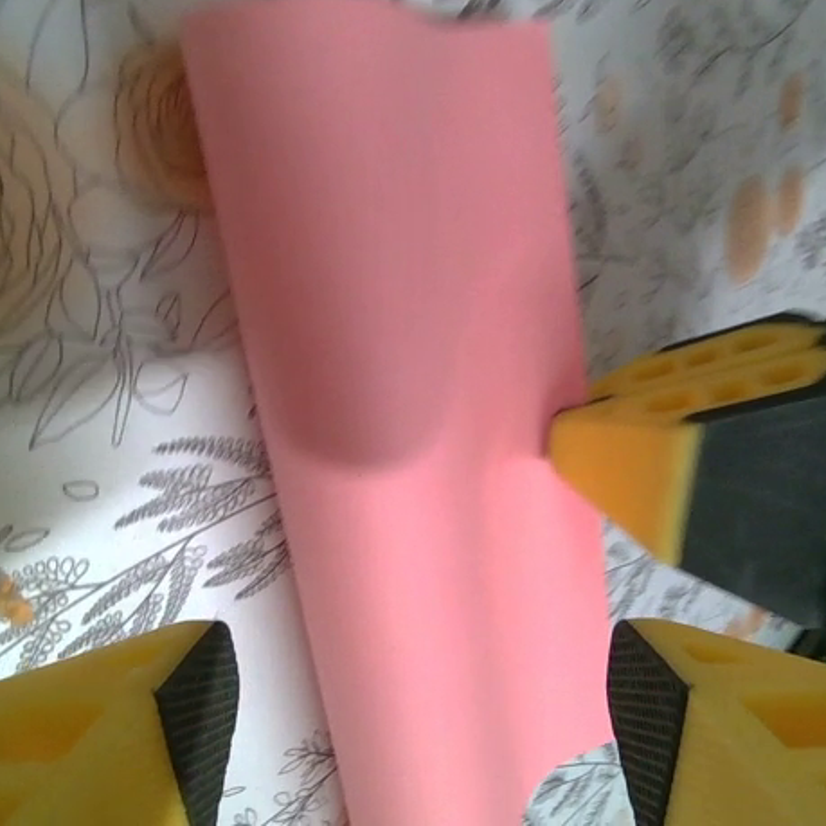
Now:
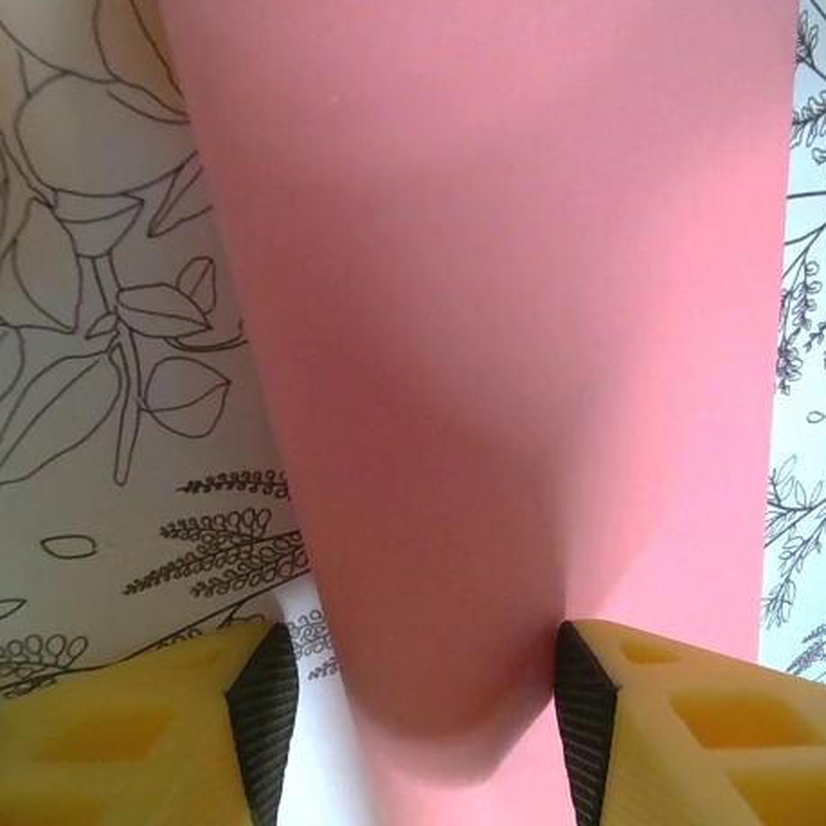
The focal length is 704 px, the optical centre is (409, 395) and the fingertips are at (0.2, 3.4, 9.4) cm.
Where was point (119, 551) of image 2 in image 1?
[112, 495]
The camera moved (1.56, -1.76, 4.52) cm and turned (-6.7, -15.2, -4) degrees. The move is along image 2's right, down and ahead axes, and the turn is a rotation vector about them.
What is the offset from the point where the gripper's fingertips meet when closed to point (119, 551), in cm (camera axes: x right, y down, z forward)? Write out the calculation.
Same point in image 1: (112, 495)
Lens distortion: small
Without the rotation = (112, 495) rotated by (6.7, 15.2, 4) degrees = (313, 394)
Disparity in x = 313 - 119 = 194 px
Pixels from centre = 313 - 409 = -96 px
Depth = (focal length * move right - pixels from centre * move ahead) / disparity = (704 * 1.56 - (-96) * 4.52) / 194 = (1098.24 - (-433.92)) / 194 = 1532.16 / 194 = 7.9 cm
Right of the camera = (x - centre x) * depth / focal length = (119 - 409) * 7.9 / 704 = -3.3 cm
Down from the camera = (y - centre y) * depth / focal length = (551 - 395) * 7.9 / 704 = 1.8 cm
Offset = (right, down, depth) - fingertips = (-3.3, 1.8, 7.9) - (0.2, 3.4, 9.4) = (-3.5, -1.6, -1.5) cm
Between the fingers? no
